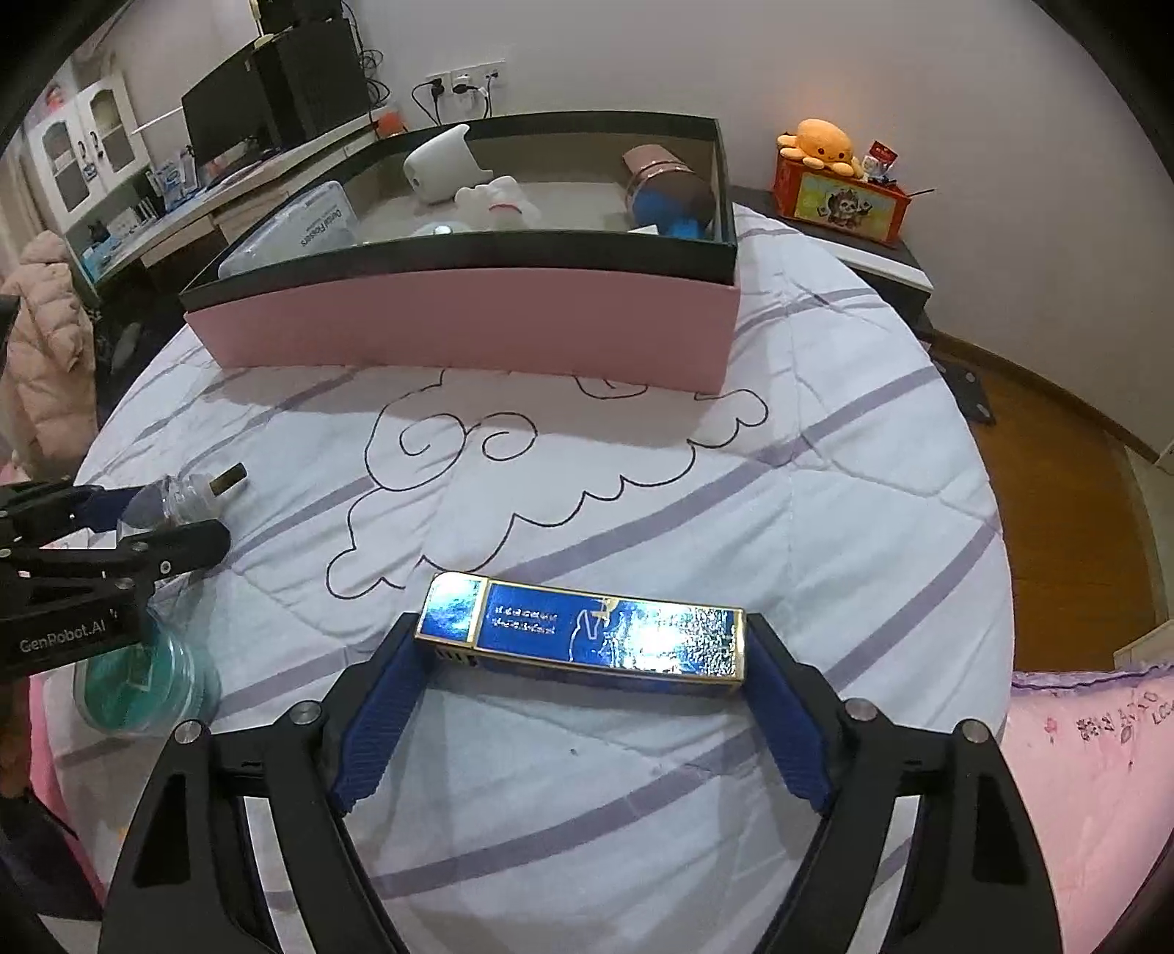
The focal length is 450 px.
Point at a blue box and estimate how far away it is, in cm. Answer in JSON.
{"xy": [478, 621], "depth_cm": 10.5}
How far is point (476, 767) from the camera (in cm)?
9.6
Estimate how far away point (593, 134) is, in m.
0.249
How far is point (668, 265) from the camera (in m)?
0.117
